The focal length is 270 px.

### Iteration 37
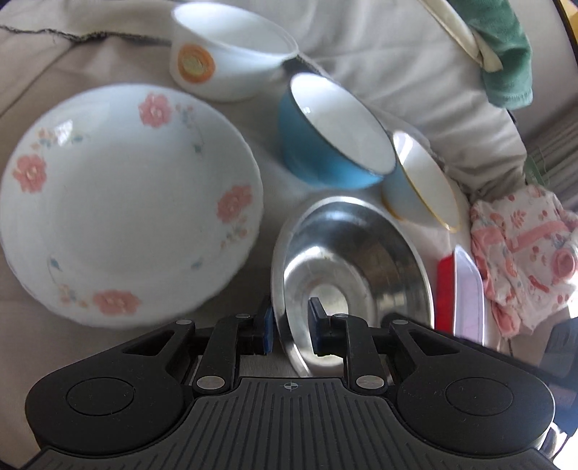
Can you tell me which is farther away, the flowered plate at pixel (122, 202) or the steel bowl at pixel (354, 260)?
I'd go with the steel bowl.
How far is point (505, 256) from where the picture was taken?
That's 47.4 cm.

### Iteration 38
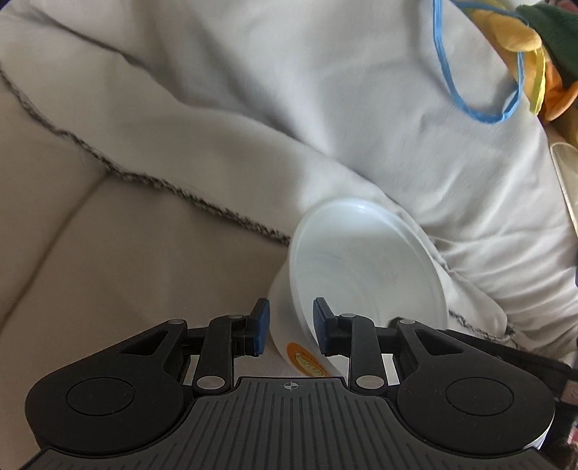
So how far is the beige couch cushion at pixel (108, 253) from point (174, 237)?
About 5.5 cm.
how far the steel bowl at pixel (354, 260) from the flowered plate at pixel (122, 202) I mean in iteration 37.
Looks like 18.2 cm.
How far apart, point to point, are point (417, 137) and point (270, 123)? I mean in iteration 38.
16.9 cm or so.
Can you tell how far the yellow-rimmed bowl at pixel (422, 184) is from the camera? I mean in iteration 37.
Roughly 36.4 cm from the viewpoint.
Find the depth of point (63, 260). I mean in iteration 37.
It's roughly 12.3 cm from the lens.
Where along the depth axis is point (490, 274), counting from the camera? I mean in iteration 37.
Looks like 47.3 cm.
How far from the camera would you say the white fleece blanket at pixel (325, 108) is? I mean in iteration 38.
27.4 cm, roughly.
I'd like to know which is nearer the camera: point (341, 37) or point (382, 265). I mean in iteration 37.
Should be point (382, 265).
